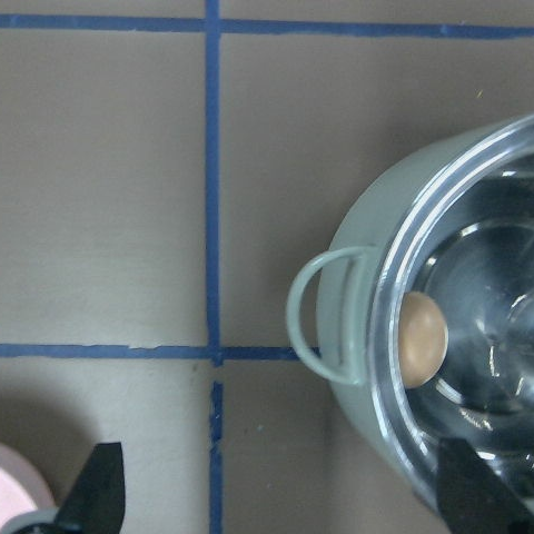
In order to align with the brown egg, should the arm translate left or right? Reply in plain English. Easy: right.
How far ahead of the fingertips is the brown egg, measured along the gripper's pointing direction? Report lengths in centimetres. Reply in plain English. Approximately 14.9 cm.
